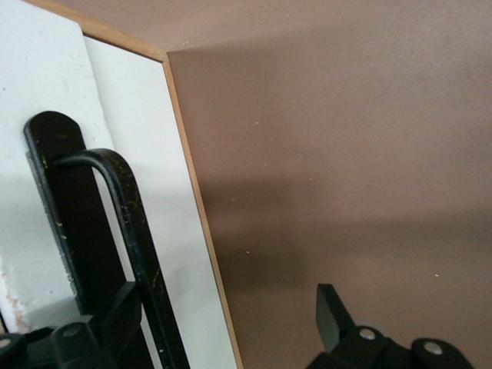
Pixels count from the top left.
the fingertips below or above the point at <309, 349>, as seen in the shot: above
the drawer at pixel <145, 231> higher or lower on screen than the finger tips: higher
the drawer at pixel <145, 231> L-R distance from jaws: 3.6 cm to the left
